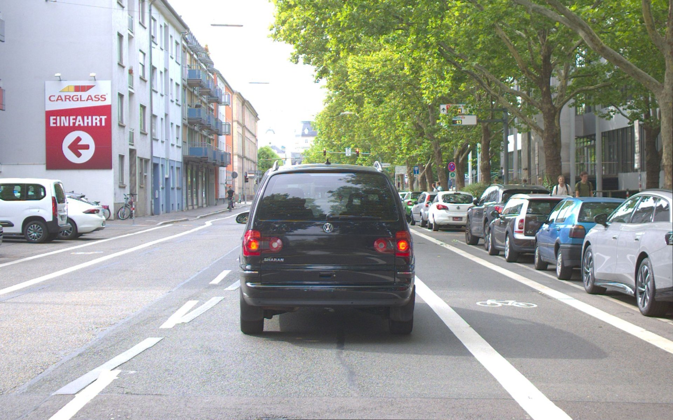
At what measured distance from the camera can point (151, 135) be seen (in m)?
62.8

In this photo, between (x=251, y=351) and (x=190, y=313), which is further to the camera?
(x=190, y=313)

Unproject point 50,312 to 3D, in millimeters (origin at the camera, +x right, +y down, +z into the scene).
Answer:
(-3393, 1263, 14367)

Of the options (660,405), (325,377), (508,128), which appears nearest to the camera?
(660,405)

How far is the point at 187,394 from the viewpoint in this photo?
28.3 ft

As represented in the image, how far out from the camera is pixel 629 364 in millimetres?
10534

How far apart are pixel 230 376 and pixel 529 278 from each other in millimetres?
11570

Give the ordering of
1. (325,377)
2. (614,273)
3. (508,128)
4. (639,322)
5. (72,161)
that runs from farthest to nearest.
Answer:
(508,128) > (72,161) > (614,273) > (639,322) > (325,377)

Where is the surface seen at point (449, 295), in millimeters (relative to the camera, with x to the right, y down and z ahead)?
(1609, 1249, 16692)

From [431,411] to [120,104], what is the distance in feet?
158

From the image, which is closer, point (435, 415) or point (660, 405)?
point (435, 415)

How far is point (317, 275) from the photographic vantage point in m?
11.0

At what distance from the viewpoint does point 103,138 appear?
54.8m

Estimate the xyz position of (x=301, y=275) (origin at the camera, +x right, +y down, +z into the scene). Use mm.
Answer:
(-305, 640, 11048)

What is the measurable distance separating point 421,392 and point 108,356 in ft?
9.94

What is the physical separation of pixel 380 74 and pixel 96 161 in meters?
15.1

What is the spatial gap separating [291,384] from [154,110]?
188 ft

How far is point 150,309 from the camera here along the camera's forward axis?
47.3 feet

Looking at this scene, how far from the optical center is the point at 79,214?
3569 cm

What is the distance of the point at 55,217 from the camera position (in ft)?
113

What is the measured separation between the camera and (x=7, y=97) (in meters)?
48.4

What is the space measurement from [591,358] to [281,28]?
3961 cm

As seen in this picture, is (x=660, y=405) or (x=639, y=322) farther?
(x=639, y=322)
